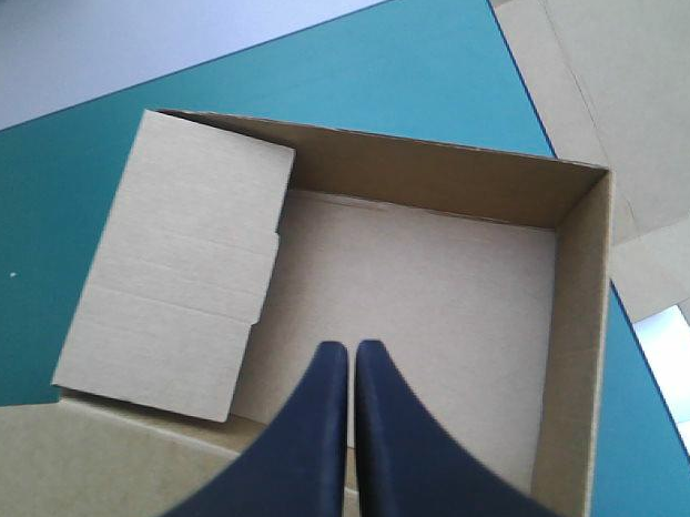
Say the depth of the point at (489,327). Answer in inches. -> around 14.9 inches
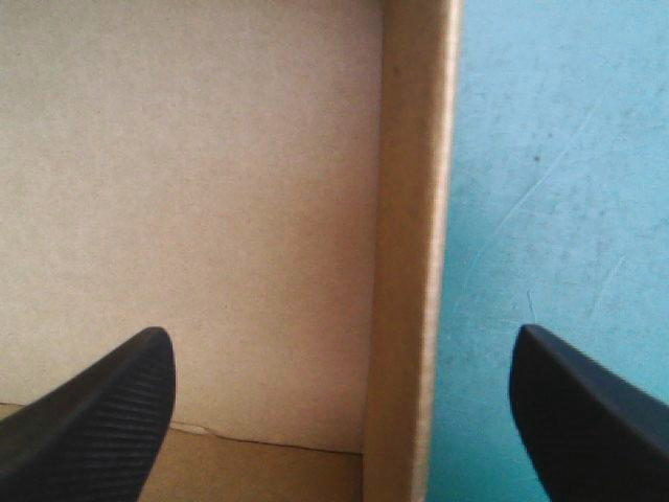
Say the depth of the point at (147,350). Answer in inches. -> around 4.2 inches
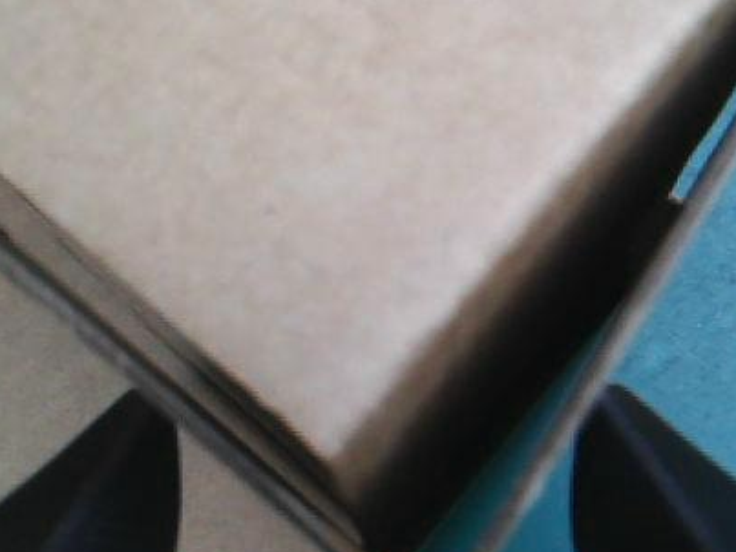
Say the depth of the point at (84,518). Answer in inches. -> around 3.5 inches
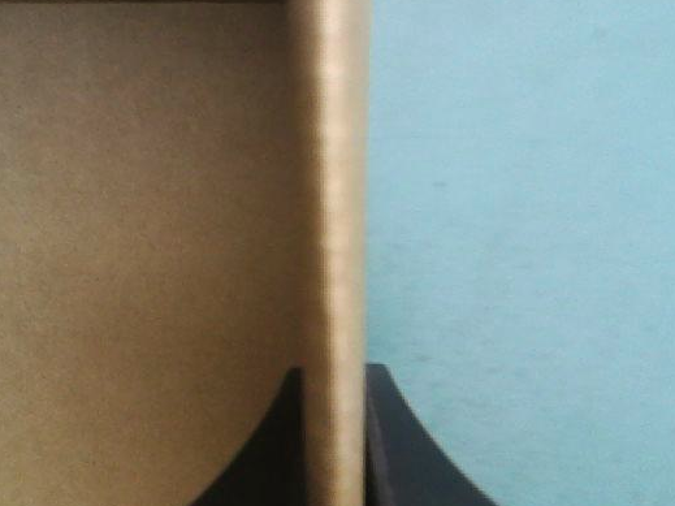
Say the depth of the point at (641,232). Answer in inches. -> around 10.5 inches
